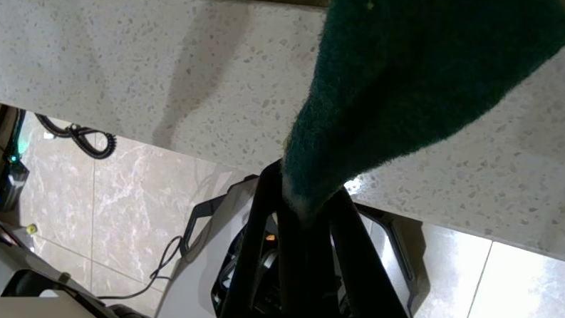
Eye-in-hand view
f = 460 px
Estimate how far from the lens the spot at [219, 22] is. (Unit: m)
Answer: 0.280 metres
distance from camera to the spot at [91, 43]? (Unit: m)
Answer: 0.323 metres
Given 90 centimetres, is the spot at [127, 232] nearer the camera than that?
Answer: no
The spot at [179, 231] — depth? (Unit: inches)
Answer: 54.4 inches
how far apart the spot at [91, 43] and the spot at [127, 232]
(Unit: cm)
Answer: 124.2 centimetres
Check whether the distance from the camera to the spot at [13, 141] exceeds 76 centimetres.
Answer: yes
